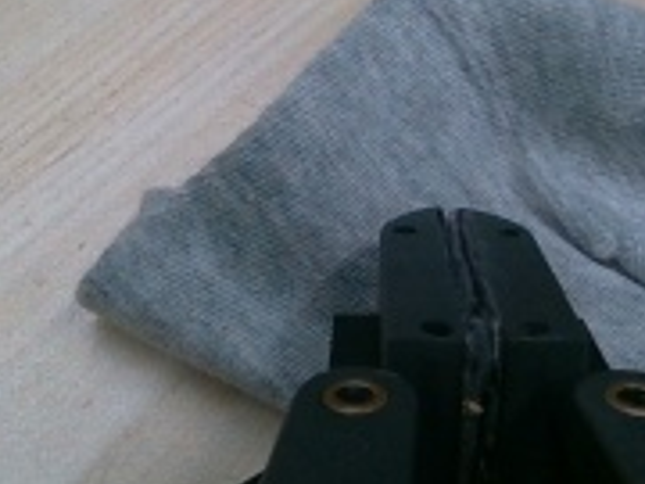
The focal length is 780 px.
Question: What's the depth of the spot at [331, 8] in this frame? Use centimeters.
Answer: 14.6 cm

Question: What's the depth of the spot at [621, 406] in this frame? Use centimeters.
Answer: 6.6 cm

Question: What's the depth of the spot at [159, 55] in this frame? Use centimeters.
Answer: 13.9 cm

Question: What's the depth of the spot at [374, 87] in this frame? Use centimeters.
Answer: 10.7 cm

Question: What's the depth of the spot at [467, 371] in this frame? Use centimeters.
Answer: 7.5 cm

